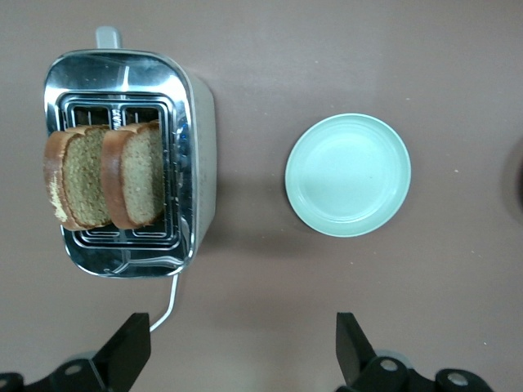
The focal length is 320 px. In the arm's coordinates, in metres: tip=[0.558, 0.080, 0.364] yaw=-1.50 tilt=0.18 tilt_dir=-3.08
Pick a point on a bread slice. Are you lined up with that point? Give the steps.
Bread slice: at (73, 150)
Spot straight below the gripper: (257, 178)
Gap right in the picture ≈ -0.168 m
Gap up in the picture ≈ 0.073 m
Picture right, in the arm's axes = (cos(yaw), sin(yaw)) = (cos(-1.50), sin(-1.50)) = (0.071, -0.997)
Picture up, in the arm's axes = (-sin(yaw), cos(yaw)) = (0.997, 0.071)
Move = gap right · picture right + gap up · picture up = -0.168 · (0.071, -0.997) + 0.073 · (0.997, 0.071) = (0.061, 0.173) m
Goal = tip + move = (0.558, 0.080) + (0.061, 0.173) = (0.619, 0.253) m
Length of the move = √(0.061² + 0.173²) = 0.183 m
Lined up (within 0.02 m)? 0.183 ≥ 0.02, so no
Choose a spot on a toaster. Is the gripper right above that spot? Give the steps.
Toaster: at (113, 86)
Spot straight below the gripper: (257, 178)
Gap right in the picture ≈ -0.136 m
Gap up in the picture ≈ 0.132 m
Picture right, in the arm's axes = (cos(yaw), sin(yaw)) = (cos(-1.50), sin(-1.50)) = (0.071, -0.997)
Picture up, in the arm's axes = (-sin(yaw), cos(yaw)) = (0.997, 0.071)
Move = gap right · picture right + gap up · picture up = -0.136 · (0.071, -0.997) + 0.132 · (0.997, 0.071) = (0.122, 0.145) m
Goal = tip + move = (0.558, 0.080) + (0.122, 0.145) = (0.680, 0.225) m
Length of the move = √(0.122² + 0.145²) = 0.189 m
Lined up (within 0.02 m)? 0.189 ≥ 0.02, so no
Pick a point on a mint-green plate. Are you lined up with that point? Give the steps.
Mint-green plate: at (347, 173)
Spot straight below the gripper: (257, 178)
Gap right in the picture ≈ 0.148 m
Gap up in the picture ≈ 0.006 m
Picture right, in the arm's axes = (cos(yaw), sin(yaw)) = (cos(-1.50), sin(-1.50)) = (0.071, -0.997)
Picture up, in the arm's axes = (-sin(yaw), cos(yaw)) = (0.997, 0.071)
Move = gap right · picture right + gap up · picture up = 0.148 · (0.071, -0.997) + 0.006 · (0.997, 0.071) = (0.016, -0.147) m
Goal = tip + move = (0.558, 0.080) + (0.016, -0.147) = (0.574, -0.067) m
Length of the move = √(0.016² + (-0.147)²) = 0.148 m
Lined up (within 0.02 m)? 0.148 ≥ 0.02, so no
